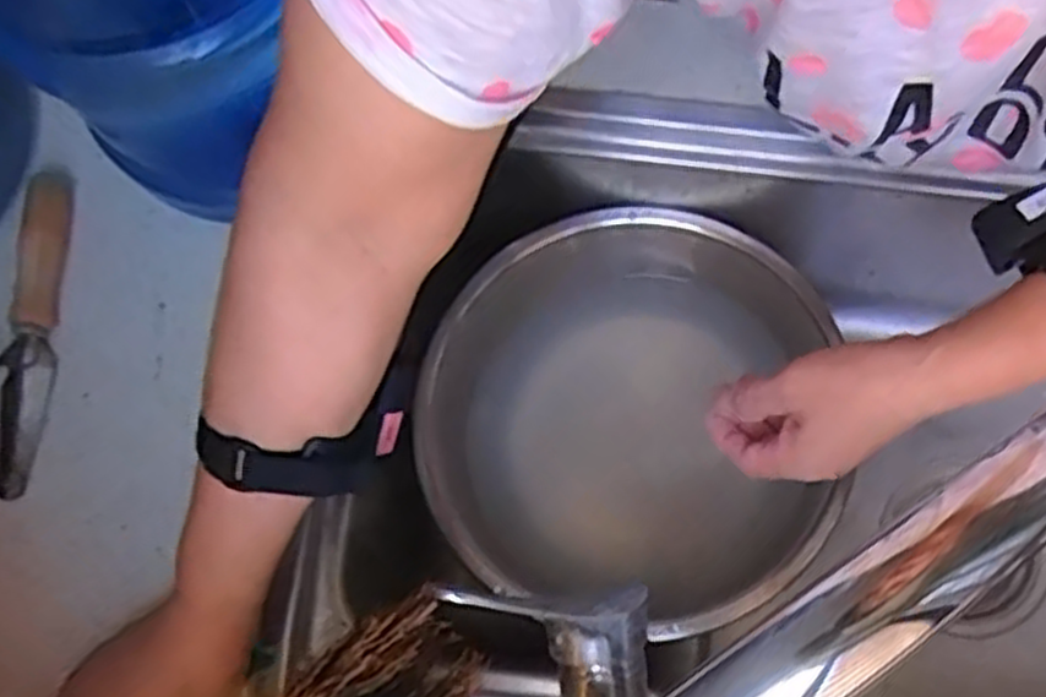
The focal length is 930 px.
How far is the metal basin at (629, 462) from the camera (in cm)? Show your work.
Edge pixels: (419, 479), (851, 482)
Physical span ≈ 32.2 cm
Span in the image = sqrt((851 - 419)^2 + (482 - 479)^2) = 432 px
Depth = focal length * physical span / span in the image = 930 * 32.2 / 432 = 69.3 cm
